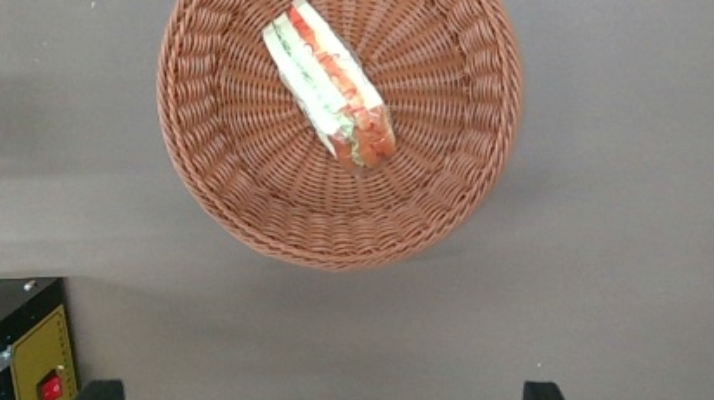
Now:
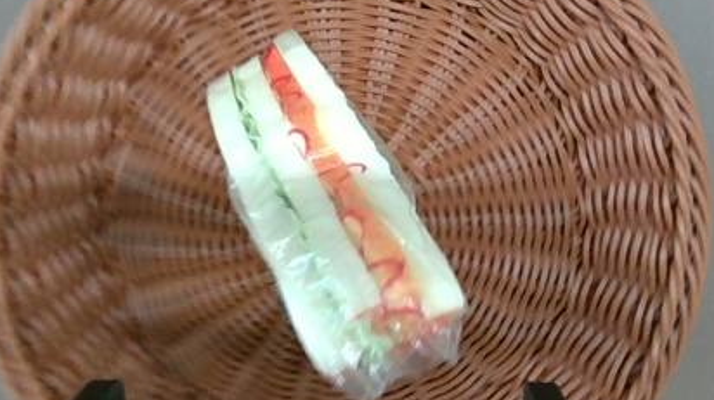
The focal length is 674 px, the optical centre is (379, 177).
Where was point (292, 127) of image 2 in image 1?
[305, 42]
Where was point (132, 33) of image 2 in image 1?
[222, 9]
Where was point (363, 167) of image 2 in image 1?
[337, 55]
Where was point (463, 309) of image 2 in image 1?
[382, 105]
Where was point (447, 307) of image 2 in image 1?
[375, 104]
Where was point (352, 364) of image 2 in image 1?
[339, 131]
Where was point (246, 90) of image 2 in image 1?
[281, 29]
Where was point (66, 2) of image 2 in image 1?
out of view
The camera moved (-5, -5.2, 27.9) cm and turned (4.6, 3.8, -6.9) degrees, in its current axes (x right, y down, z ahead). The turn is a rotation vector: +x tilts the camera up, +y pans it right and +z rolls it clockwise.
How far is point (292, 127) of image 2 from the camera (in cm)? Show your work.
Match in image 1: (305, 42)
Lens distortion: small
With the camera's turn undone = (305, 42) rotated by (-4.6, -3.8, 6.9) degrees = (274, 86)
Parallax in y = 86 - 127 = -41 px
Pixels from centre = 86 - 177 = -91 px
Depth = (focal length * move down - pixels from centre * move ahead) / parallax = (674 * (-5.2) - (-91) * 27.9) / (-41) = (-3504.8 - (-2538.9)) / (-41) = -965.9 / (-41) = 23.6 cm
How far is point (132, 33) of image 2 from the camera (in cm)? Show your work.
Match in image 1: (222, 9)
Lens distortion: small
With the camera's turn undone = (222, 9) rotated by (-4.6, -3.8, 6.9) degrees = (196, 43)
Parallax in x = 196 - 132 = 64 px
Pixels from centre = 196 - 379 = -183 px
Depth = (focal length * move right - pixels from centre * move ahead) / parallax = (674 * (-5) - (-183) * 27.9) / 64 = (-3370 - (-5105.7)) / 64 = 1735.7 / 64 = 27.1 cm
